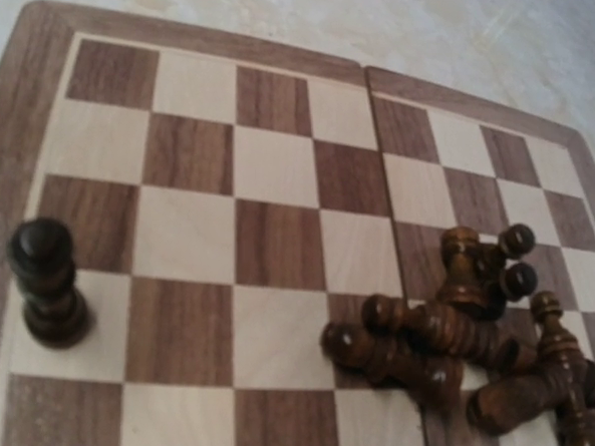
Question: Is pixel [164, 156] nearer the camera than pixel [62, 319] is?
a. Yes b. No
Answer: b. No

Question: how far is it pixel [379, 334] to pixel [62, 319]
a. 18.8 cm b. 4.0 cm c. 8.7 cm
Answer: c. 8.7 cm

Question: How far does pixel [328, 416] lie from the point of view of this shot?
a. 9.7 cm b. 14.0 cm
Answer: b. 14.0 cm

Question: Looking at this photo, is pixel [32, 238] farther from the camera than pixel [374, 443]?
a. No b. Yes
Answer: a. No

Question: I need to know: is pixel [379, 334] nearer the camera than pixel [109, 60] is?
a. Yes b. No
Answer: a. Yes

